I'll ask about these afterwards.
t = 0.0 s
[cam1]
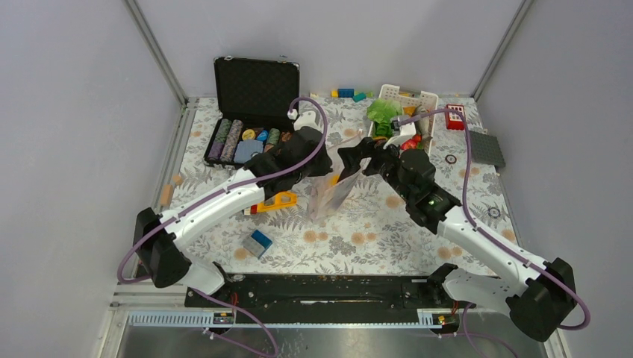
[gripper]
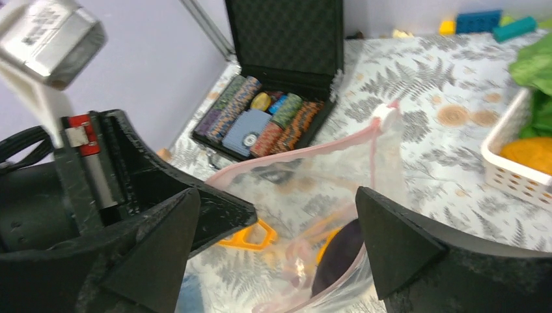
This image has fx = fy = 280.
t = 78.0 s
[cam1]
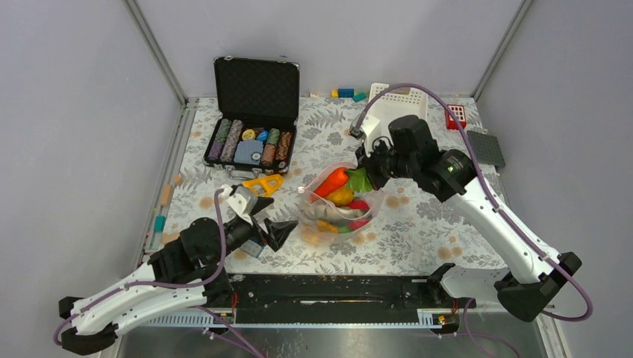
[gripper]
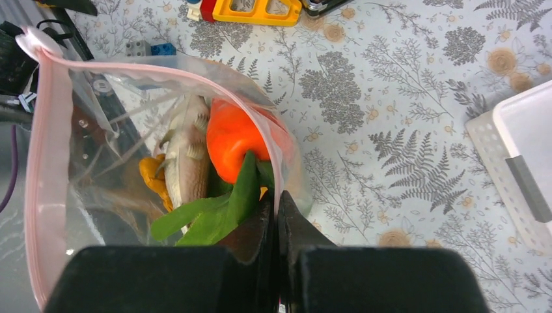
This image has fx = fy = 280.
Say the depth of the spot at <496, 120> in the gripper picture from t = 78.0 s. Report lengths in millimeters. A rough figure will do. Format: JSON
{"estimate_mm": 328}
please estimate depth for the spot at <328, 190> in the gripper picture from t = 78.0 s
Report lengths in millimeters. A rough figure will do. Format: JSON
{"estimate_mm": 421}
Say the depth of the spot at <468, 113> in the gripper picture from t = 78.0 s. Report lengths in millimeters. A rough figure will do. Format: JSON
{"estimate_mm": 412}
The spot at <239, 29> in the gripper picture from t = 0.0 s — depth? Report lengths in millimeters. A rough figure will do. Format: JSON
{"estimate_mm": 648}
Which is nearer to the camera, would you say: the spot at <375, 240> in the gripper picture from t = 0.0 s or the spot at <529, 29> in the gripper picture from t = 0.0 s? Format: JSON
{"estimate": "spot at <375, 240> in the gripper picture from t = 0.0 s"}
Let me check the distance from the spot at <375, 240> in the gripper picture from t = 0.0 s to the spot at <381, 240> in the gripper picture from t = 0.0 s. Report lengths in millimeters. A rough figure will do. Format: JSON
{"estimate_mm": 7}
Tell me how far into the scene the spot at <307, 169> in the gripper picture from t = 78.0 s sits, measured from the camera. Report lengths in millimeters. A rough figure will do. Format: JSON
{"estimate_mm": 426}
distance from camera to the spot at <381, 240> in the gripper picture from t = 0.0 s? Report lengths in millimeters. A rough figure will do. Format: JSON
{"estimate_mm": 114}
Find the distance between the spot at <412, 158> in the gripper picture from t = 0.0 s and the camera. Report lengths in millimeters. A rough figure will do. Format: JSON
{"estimate_mm": 421}
